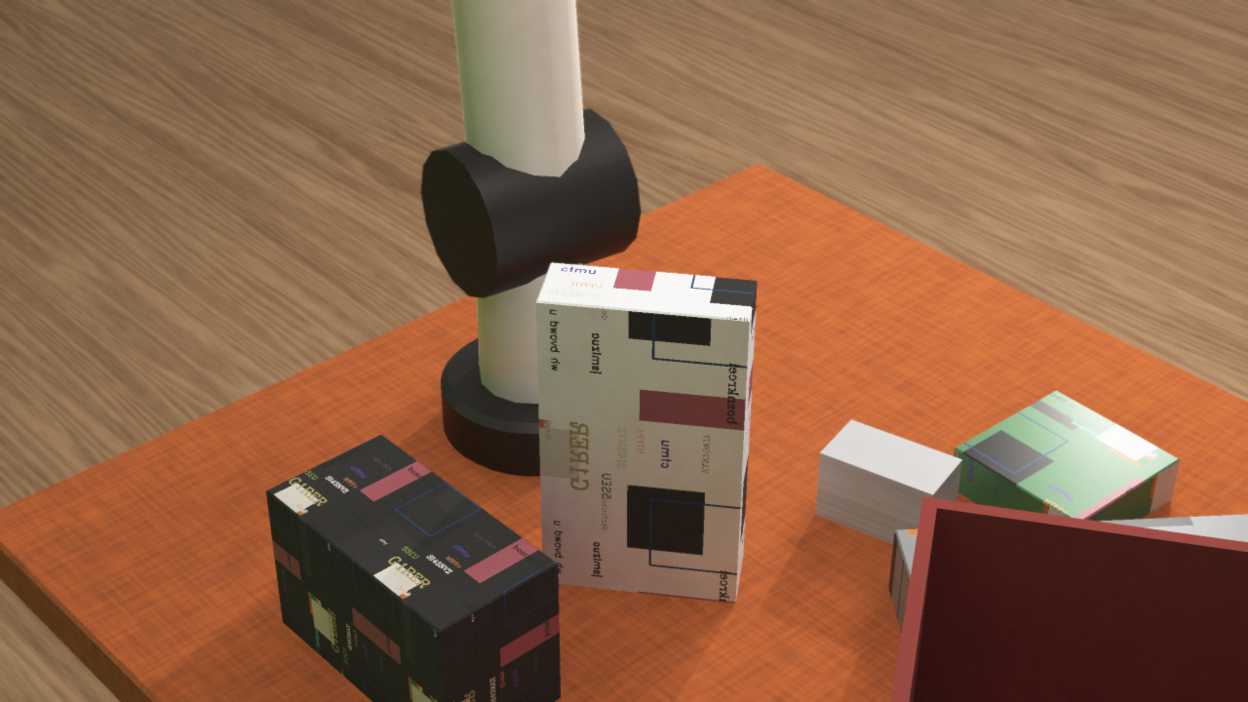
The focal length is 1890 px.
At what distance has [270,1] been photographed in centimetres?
371.8

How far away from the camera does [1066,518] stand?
78.5 cm

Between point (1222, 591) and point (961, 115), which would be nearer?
point (1222, 591)

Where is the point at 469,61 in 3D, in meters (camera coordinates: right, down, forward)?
(-0.074, -0.139, 0.907)

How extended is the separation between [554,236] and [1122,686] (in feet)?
1.121

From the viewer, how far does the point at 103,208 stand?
3.030 meters

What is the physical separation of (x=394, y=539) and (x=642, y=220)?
0.447 metres

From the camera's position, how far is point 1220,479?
100.4 centimetres

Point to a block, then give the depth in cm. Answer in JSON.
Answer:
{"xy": [880, 481], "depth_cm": 94.2}

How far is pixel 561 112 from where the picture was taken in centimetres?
91.8

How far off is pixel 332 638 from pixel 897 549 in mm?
270

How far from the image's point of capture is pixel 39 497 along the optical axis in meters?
0.986

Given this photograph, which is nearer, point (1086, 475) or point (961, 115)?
point (1086, 475)

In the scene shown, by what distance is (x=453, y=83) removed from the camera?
3415mm

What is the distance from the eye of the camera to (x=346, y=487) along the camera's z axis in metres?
0.863

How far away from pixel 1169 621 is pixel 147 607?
18.75 inches

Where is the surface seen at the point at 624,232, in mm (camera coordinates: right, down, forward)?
(0, -60, 960)

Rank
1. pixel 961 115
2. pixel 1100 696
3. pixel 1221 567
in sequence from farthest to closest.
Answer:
pixel 961 115 → pixel 1100 696 → pixel 1221 567
